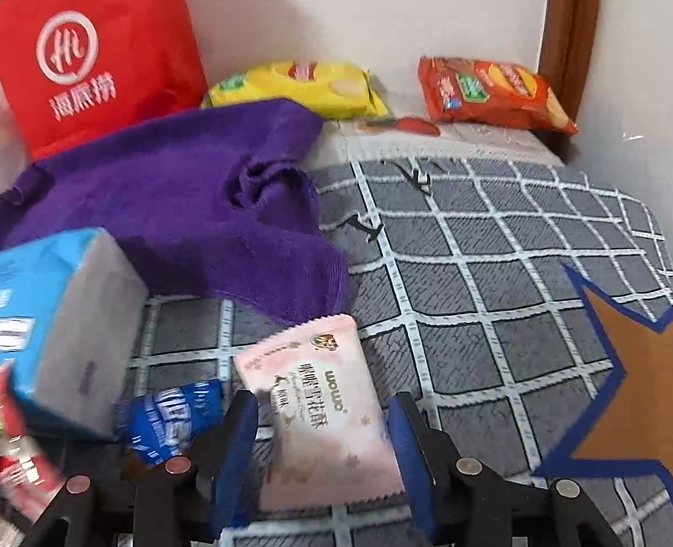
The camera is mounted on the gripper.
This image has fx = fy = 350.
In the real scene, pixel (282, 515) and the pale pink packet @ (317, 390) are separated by 49 mm, point to point.
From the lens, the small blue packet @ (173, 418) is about 110 mm away.
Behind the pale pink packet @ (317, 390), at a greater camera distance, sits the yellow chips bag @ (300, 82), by 207 mm.
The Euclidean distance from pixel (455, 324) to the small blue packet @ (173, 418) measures 127 mm.
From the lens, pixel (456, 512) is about 57 mm away.
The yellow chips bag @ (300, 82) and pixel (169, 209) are 195 mm apart.
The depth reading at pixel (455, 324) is 152 mm.
